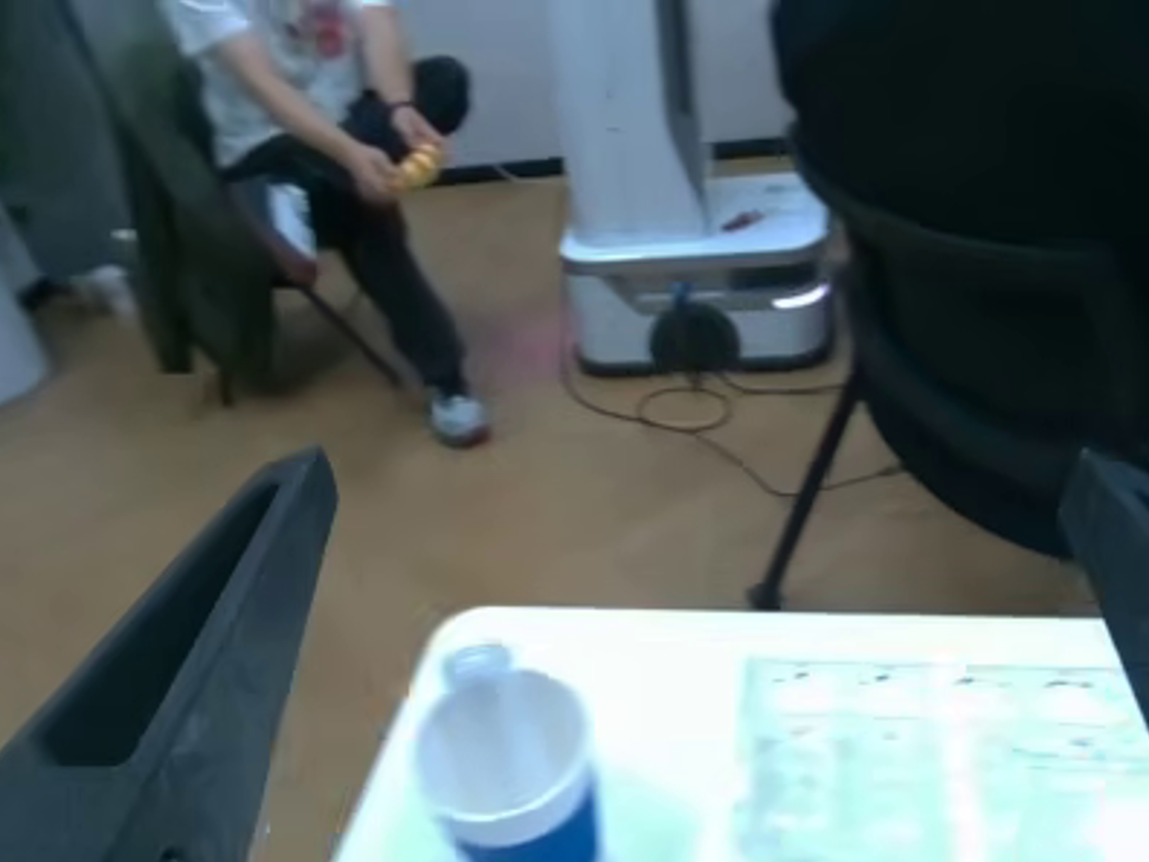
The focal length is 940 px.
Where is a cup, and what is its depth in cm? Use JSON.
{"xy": [503, 747], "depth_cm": 39.0}
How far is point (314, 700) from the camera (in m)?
1.504
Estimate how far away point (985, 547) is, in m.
1.569
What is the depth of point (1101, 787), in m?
0.418
